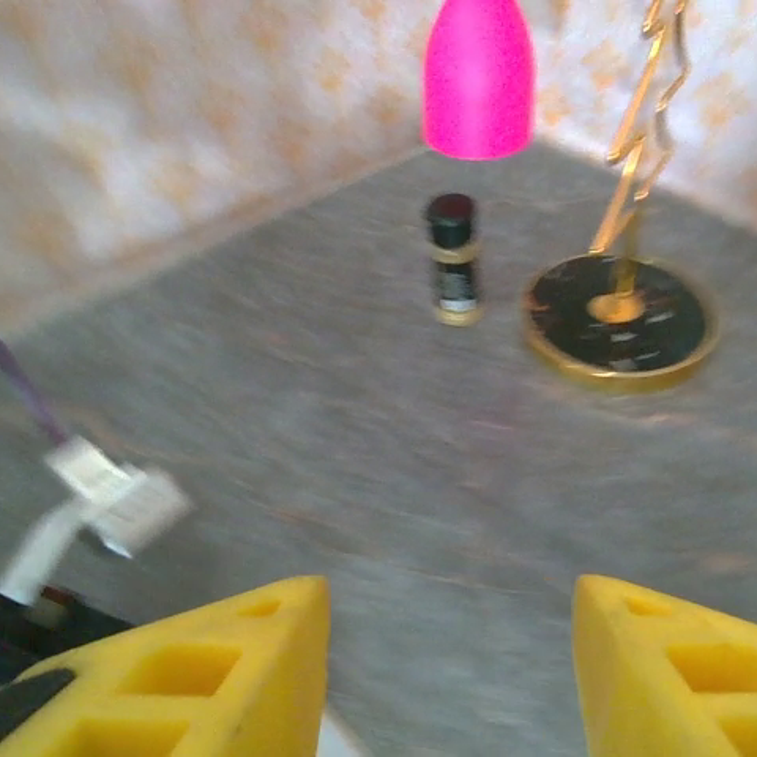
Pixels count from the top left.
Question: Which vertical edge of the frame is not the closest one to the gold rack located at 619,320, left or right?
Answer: left

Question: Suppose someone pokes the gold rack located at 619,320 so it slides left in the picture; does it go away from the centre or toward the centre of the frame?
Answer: toward the centre

